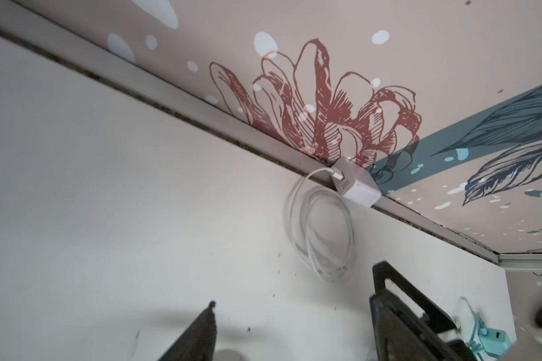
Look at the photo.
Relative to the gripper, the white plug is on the right.
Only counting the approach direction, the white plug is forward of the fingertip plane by 17 centimetres.
